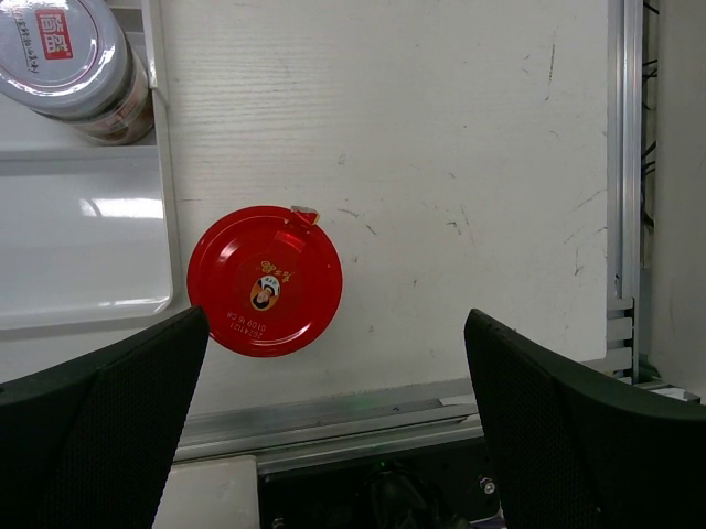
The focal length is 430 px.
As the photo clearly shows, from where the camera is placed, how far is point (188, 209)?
0.300 meters

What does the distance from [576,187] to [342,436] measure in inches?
11.31

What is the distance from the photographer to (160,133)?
10.61 inches

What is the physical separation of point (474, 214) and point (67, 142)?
0.293 meters

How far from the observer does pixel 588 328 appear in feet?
1.248

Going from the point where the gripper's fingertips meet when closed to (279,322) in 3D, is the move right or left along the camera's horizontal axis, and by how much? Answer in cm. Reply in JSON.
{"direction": "left", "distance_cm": 2.6}

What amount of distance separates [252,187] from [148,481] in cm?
22.9

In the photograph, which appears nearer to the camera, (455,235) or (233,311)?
(233,311)

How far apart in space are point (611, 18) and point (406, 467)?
0.424 meters

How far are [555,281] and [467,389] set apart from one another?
0.393ft

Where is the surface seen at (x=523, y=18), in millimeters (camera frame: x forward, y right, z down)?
(339, 135, -201)

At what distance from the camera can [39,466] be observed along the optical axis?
7.3 cm

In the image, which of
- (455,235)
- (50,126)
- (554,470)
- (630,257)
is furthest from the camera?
(630,257)

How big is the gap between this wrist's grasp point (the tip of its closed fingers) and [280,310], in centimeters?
4.5

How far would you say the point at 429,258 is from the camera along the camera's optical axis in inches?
13.48

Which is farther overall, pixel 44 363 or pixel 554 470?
pixel 44 363

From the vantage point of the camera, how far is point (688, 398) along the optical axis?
409 mm

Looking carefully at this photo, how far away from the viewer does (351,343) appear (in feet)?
1.099

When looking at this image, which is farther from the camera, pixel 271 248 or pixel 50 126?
pixel 50 126

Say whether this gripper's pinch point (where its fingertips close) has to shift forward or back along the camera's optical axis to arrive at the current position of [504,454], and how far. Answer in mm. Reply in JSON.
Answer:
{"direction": "back", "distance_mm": 40}

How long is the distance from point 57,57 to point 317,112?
16.3cm

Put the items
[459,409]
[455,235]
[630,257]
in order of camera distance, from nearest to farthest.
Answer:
[455,235], [459,409], [630,257]

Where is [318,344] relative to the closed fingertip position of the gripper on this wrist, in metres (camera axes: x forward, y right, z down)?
(0.180, -0.020, 0.039)

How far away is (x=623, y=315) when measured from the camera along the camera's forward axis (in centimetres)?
41.6

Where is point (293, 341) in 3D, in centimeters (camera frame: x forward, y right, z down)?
(19.0, -2.6, 3.1)

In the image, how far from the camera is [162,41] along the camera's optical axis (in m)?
0.283

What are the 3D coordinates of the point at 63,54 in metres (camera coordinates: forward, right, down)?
(0.189, -0.128, -0.096)
